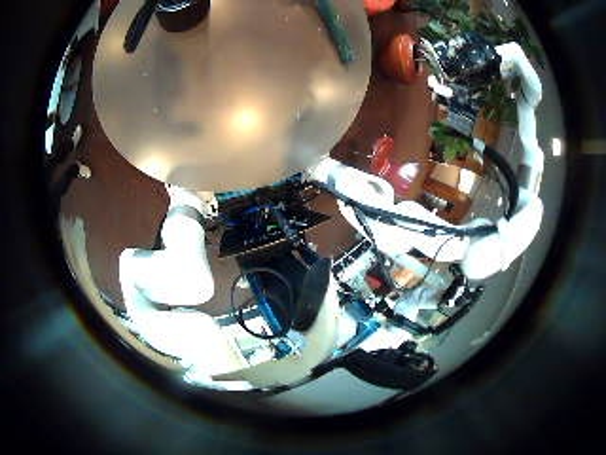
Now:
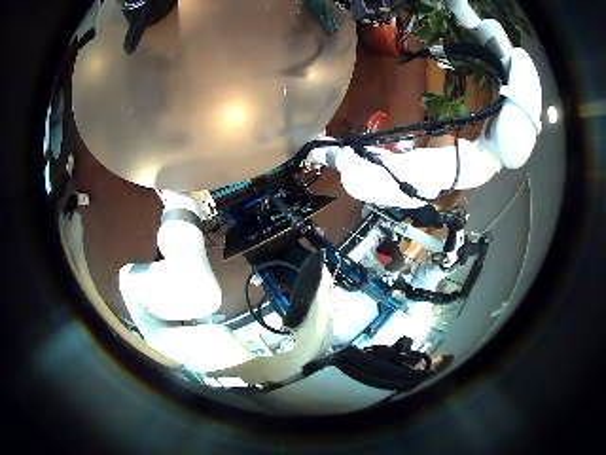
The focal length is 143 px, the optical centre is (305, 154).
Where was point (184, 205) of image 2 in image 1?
[190, 203]
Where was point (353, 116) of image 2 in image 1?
[359, 138]
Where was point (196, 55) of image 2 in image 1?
[222, 69]
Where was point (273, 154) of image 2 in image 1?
[279, 168]
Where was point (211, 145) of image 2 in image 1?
[225, 152]
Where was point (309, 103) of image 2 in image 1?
[319, 126]
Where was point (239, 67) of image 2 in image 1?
[260, 86]
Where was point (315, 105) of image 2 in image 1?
[323, 129]
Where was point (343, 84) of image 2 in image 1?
[353, 112]
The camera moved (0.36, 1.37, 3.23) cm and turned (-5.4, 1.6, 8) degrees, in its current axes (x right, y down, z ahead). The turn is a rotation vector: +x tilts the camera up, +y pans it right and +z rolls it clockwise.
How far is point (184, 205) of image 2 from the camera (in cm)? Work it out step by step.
Same point in image 1: (190, 203)
Lens distortion: too large to triangulate
Estimated depth ≈ 23.7 cm
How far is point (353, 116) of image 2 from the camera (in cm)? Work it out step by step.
Same point in image 1: (359, 138)
Lens distortion: small
Without the rotation = (359, 138) rotated by (5.4, -1.6, -8) degrees = (352, 117)
Parallax in x = 352 − 353 = -1 px, too small to triangulate
Estimated depth ≈ 174.8 cm
